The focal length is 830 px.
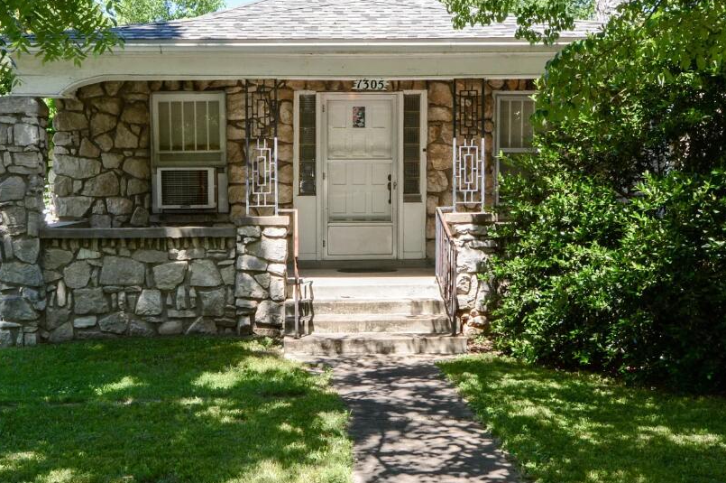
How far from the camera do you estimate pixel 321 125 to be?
10348 millimetres

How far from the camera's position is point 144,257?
8.62 m

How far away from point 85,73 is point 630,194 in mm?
5532

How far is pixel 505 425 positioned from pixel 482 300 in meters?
2.82

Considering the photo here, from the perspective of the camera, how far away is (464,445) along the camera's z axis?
5.33 m

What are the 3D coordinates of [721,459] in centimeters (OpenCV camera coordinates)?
(209, 127, 496)

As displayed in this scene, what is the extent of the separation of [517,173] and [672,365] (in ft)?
9.19

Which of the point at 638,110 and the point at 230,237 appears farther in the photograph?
the point at 230,237

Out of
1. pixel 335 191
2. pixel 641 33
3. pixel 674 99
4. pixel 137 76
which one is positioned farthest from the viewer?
pixel 335 191

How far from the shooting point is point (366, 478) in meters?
4.70

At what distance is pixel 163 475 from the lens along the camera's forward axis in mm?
4627

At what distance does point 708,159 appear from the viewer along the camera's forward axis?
6967 millimetres

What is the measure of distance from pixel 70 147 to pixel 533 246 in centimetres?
561

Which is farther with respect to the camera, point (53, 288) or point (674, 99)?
point (53, 288)

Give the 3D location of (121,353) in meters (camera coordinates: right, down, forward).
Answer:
(-2.33, 1.07, 7.94)

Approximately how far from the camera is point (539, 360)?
7.57 meters

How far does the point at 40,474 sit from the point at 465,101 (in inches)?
262

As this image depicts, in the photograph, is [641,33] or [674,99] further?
[674,99]

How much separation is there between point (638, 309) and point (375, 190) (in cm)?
442

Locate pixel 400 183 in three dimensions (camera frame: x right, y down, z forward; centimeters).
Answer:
(47, -73, 1040)

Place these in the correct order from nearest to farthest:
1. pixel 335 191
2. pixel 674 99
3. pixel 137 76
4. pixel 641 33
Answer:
pixel 641 33
pixel 674 99
pixel 137 76
pixel 335 191

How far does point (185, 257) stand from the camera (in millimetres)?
8665

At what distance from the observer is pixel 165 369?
23.8 ft
